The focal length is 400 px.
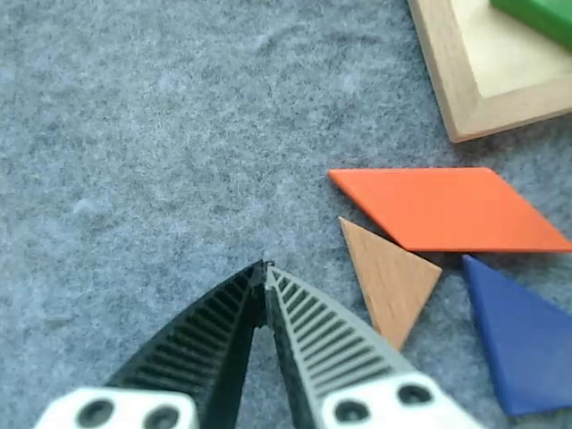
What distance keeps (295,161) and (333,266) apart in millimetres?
37

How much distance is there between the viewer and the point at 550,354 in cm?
11.3

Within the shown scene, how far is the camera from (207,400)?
7.7 centimetres

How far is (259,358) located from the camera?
13.2 centimetres

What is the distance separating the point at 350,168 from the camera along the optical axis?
133 mm

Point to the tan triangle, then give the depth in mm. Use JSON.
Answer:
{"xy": [391, 280], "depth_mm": 120}

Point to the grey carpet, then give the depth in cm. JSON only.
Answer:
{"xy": [135, 135], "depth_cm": 14.3}

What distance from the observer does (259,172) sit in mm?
137

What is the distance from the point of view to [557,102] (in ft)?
0.388

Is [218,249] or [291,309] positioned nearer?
[291,309]

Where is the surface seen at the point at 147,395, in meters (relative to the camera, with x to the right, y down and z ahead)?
(-0.025, 0.033, 0.074)

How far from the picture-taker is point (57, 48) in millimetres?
149

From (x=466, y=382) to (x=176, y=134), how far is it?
124 millimetres

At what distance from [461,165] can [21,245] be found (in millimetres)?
154

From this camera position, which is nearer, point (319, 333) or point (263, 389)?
point (319, 333)

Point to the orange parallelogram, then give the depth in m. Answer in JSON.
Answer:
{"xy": [447, 210], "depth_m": 0.120}

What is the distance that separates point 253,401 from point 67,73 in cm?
13.3

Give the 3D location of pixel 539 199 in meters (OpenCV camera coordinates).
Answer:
(0.078, -0.005, 0.125)

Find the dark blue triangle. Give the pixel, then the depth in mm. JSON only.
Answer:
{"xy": [528, 344], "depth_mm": 114}

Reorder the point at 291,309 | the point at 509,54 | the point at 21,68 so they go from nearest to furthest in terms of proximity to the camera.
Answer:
the point at 291,309
the point at 509,54
the point at 21,68

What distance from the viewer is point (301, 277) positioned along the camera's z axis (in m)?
0.132
